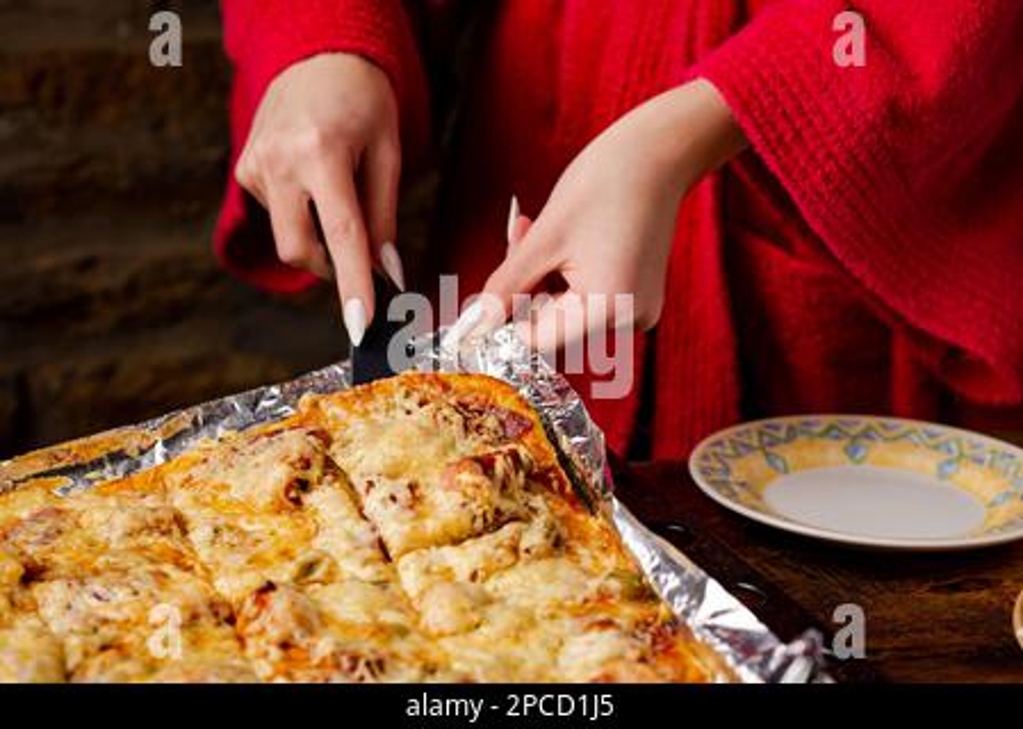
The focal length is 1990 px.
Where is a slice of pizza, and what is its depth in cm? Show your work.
Pixel: (438, 456)
Edges: (306, 415), (563, 479)
Size in pixels = √((563 − 306)² + (479 − 415)²) = 265 px
Actual size ≈ 11.5 cm
Distance = focal length × actual size ÷ size in pixels = 1990 × 11.5 ÷ 265 = 86.4 cm
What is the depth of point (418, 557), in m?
0.806
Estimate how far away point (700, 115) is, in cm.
94.3
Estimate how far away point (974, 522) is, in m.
0.941
